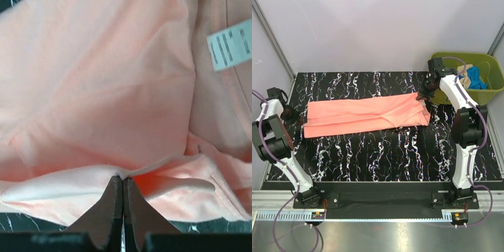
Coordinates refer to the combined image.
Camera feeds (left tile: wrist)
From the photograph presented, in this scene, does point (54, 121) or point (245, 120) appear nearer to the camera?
point (245, 120)

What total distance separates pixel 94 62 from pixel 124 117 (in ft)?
0.18

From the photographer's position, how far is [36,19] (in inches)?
9.90

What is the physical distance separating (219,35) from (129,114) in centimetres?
9.8

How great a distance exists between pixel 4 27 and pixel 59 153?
13.2cm

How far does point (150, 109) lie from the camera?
0.25m

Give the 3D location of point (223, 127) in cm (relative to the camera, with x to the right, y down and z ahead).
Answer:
(7.7, 0.2, 22.5)

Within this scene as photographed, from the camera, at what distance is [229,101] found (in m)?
0.22

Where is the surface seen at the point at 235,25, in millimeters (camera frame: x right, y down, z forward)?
(75, -68, 197)

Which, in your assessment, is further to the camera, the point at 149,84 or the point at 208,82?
the point at 149,84

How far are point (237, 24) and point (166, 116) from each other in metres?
0.09

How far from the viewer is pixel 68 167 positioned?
30.4cm

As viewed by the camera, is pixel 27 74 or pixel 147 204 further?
pixel 27 74

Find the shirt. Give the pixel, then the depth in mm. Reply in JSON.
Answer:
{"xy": [94, 77], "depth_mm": 252}

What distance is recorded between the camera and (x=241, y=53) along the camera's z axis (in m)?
0.20

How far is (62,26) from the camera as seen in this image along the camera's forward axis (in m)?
0.24

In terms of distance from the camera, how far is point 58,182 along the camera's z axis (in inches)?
9.70

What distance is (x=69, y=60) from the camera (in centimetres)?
25.5
